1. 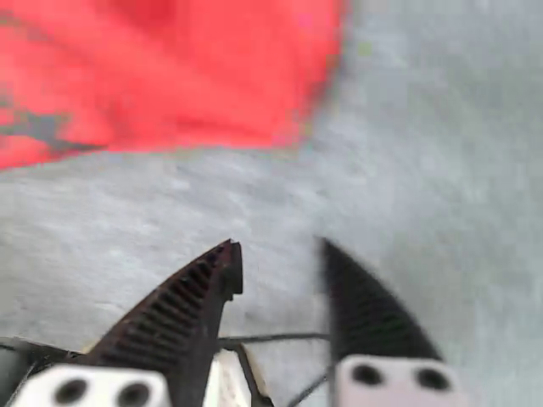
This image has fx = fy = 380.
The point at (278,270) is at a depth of twenty-three centimetres.
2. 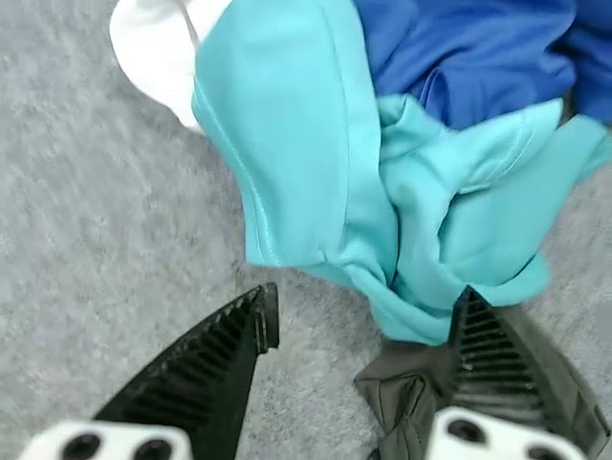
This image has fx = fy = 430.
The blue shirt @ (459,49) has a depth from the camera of twenty-one centimetres.
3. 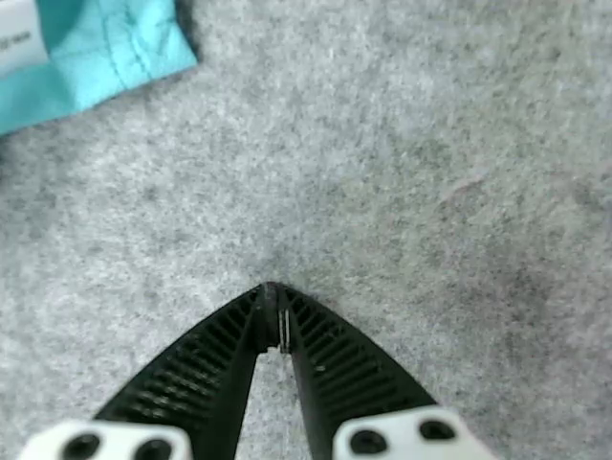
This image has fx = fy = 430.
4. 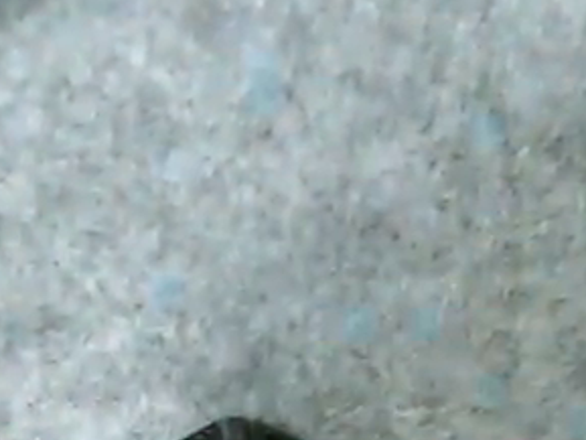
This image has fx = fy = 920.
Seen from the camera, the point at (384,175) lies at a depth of twelve centimetres.
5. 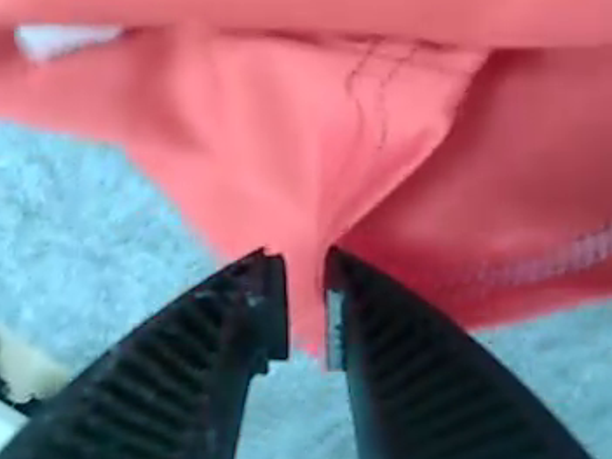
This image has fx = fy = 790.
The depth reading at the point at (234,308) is twelve centimetres.
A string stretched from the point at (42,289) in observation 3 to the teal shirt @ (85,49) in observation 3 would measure seven centimetres.
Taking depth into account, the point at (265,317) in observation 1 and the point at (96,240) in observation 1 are twelve centimetres apart.
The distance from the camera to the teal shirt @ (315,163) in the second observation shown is eighteen centimetres.
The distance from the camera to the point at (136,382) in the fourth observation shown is twelve centimetres.
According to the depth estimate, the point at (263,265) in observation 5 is thirteen centimetres from the camera.
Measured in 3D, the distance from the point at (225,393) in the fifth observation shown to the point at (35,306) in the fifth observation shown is fifteen centimetres.
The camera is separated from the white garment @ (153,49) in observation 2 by twenty-one centimetres.
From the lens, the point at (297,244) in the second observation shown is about nineteen centimetres away.
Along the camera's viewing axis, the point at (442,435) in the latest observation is nine centimetres out.
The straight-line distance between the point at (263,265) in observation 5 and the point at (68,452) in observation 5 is five centimetres.
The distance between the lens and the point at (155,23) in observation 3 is ten centimetres.
